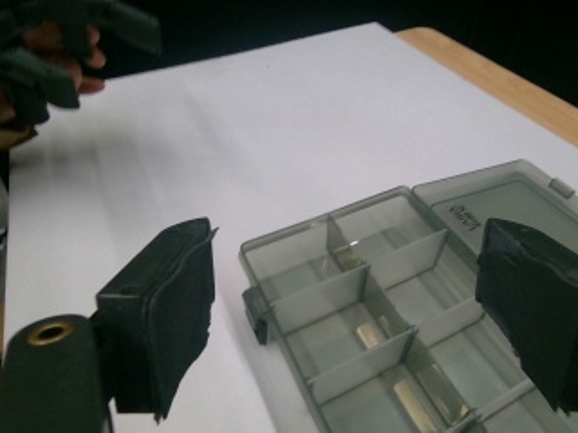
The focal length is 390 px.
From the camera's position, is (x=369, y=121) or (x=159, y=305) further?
(x=369, y=121)

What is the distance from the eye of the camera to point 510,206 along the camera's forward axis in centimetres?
31.9

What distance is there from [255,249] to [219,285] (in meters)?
0.047

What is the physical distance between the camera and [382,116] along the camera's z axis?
420 millimetres

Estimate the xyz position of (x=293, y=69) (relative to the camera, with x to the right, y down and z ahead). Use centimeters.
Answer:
(0.6, -18.8, 50.2)

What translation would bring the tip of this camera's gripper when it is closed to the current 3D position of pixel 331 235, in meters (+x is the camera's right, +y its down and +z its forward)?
(0.014, 0.007, 0.161)

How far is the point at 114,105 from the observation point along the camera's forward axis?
0.454 meters

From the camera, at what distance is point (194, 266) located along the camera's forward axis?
0.077m

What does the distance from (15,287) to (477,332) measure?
318mm

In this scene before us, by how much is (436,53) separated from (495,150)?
0.257m

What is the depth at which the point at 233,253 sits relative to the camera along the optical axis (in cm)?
30.0

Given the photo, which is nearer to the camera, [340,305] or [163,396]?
[163,396]

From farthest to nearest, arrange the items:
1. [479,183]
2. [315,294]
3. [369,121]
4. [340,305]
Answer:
[369,121]
[479,183]
[340,305]
[315,294]

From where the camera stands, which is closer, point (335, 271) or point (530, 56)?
point (335, 271)

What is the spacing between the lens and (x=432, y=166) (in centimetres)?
36.1

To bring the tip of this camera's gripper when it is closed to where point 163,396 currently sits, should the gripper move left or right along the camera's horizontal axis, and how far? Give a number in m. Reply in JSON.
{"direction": "left", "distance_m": 0.037}

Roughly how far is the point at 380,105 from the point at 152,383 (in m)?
0.420

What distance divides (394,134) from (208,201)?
0.199m

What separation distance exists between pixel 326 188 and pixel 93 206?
19.9 centimetres

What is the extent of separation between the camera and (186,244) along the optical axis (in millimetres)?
78

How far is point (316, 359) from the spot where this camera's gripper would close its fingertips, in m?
0.151

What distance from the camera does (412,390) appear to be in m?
0.222

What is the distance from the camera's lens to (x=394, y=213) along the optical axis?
0.973 feet

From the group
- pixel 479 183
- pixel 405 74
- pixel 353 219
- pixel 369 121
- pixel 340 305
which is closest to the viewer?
pixel 340 305

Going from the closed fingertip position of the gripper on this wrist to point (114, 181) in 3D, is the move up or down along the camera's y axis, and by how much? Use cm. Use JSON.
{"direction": "up", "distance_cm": 3.8}

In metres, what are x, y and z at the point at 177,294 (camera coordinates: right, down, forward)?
(-0.019, 0.014, 0.070)

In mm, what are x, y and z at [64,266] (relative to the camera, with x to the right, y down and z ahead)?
(-166, 37, 299)
